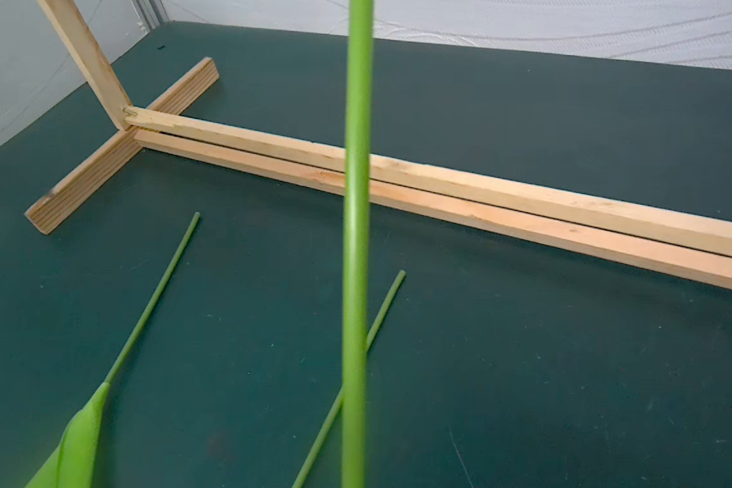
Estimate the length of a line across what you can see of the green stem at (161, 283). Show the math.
Real span: about 16.0 cm
Edges: (107, 384), (200, 214)
Span in pixels = sqrt((200 - 107)^2 + (384 - 214)^2) = 194 px
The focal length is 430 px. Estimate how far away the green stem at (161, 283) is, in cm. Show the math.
Distance = focal length * real span / span in pixels = 430 * 16.0 / 194 = 35.5 cm
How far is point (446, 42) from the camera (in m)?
0.534
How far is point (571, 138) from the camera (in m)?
0.384
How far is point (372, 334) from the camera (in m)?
0.293
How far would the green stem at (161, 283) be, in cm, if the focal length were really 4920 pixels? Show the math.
Distance = focal length * real span / span in pixels = 4920 * 16.0 / 194 = 405.8 cm
